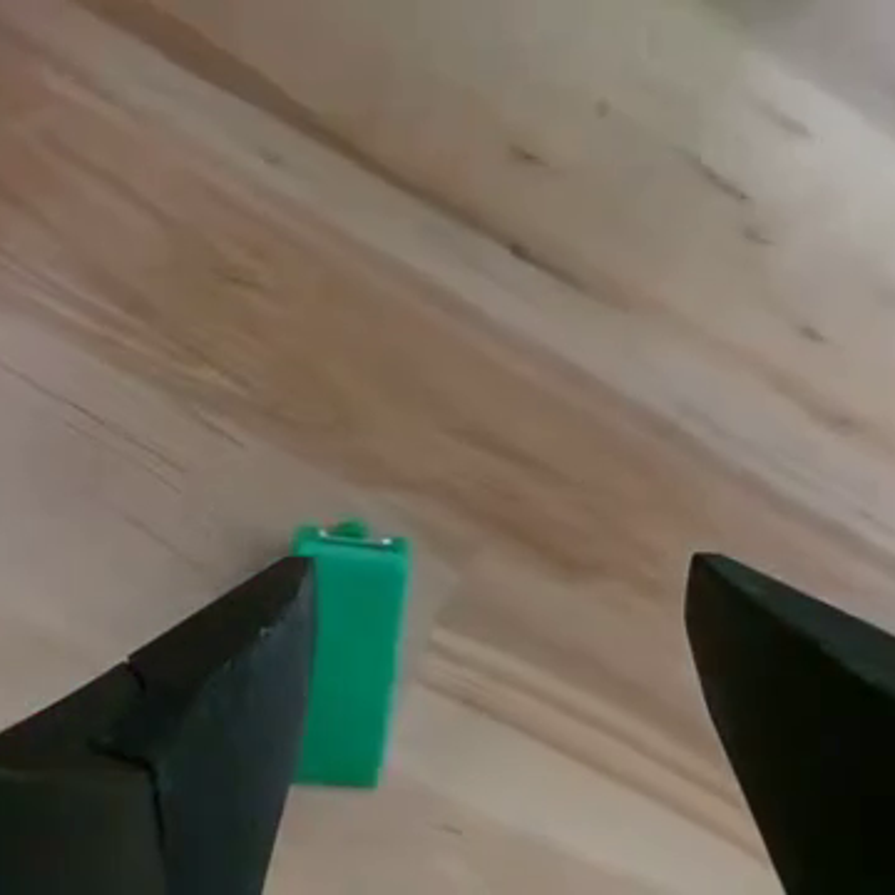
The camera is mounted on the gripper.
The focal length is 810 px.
- the small green staple remover along-axis distance ahead of gripper: 0.7 cm
- Wrist image vertical direction from the gripper's centerline for the small green staple remover: down
- required lateral move for the small green staple remover: left
